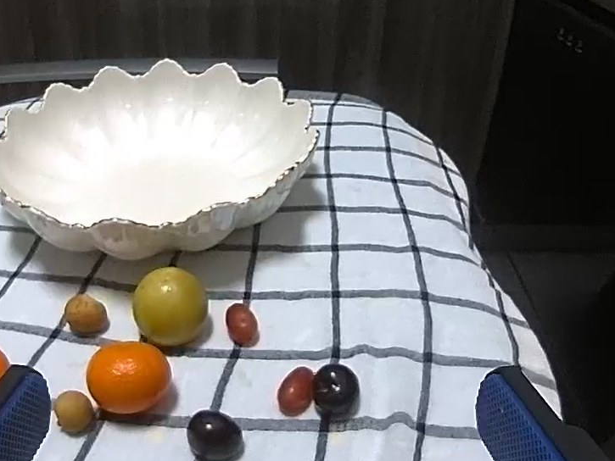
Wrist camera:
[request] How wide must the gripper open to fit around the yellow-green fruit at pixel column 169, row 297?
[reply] I'd put it at 4.5 centimeters.
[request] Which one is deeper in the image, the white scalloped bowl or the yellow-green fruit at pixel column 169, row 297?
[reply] The white scalloped bowl is the more distant one.
